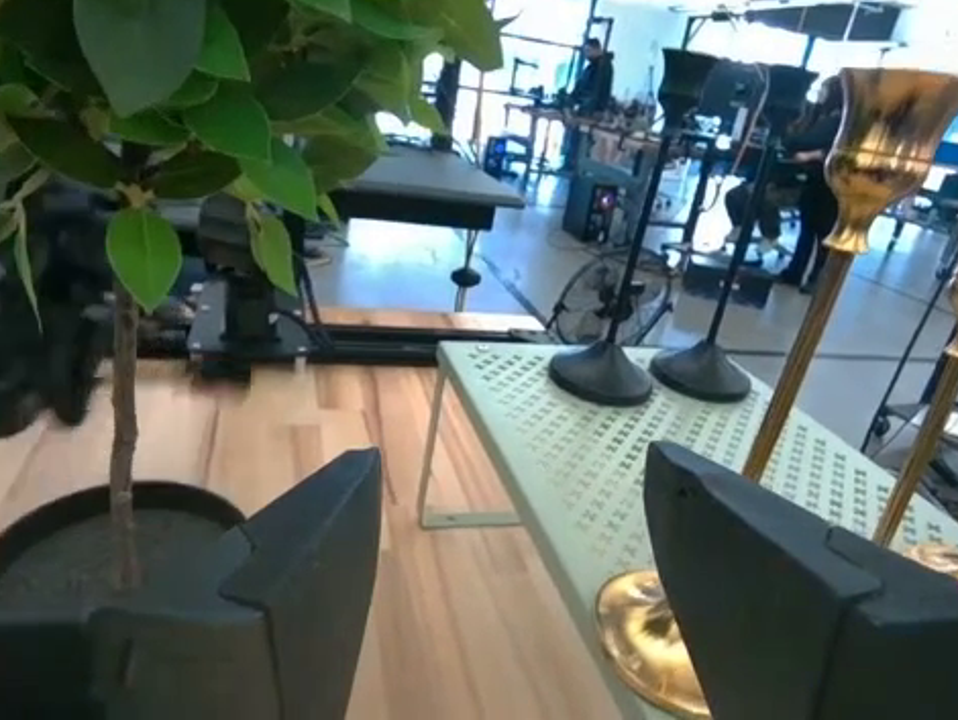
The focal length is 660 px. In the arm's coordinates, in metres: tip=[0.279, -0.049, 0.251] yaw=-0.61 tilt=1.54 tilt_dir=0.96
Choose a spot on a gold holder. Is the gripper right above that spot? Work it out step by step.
Gold holder: pixel (903, 105)
Spot straight below the gripper: below the image
Gap right in the image ≈ 0.087 m
Gap up in the image ≈ 0.077 m
Image right, in the arm's axes = (cos(yaw), sin(yaw)) = (cos(-0.61), sin(-0.61)) = (0.820, -0.573)
Image up, in the arm's axes = (-sin(yaw), cos(yaw)) = (0.573, 0.820)
Move = gap right · image right + gap up · image up = 0.087 · (0.820, -0.573) + 0.077 · (0.573, 0.820) = (0.115, 0.013) m
Goal = tip + move = (0.279, -0.049) + (0.115, 0.013) = (0.394, -0.036) m
Distance to move = √(0.115² + 0.013²) = 0.116 m
Lined up (within 0.02 m)? 0.116 ≥ 0.02, so no
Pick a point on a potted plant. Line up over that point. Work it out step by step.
Potted plant: pixel (147, 94)
Spot straight below the gripper: below the image
Gap right in the image ≈ -0.086 m
Gap up in the image ≈ 0.059 m
Image right, in the arm's axes = (cos(yaw), sin(yaw)) = (cos(-0.61), sin(-0.61)) = (0.820, -0.573)
Image up, in the arm's axes = (-sin(yaw), cos(yaw)) = (0.573, 0.820)
Move = gap right · image right + gap up · image up = -0.086 · (0.820, -0.573) + 0.059 · (0.573, 0.820) = (-0.037, 0.098) m
Goal = tip + move = (0.279, -0.049) + (-0.037, 0.098) = (0.242, 0.049) m
Distance to move = √((-0.037)² + 0.098²) = 0.105 m
Lined up before moving (within 0.02 m)? 0.105 ≥ 0.02, so no
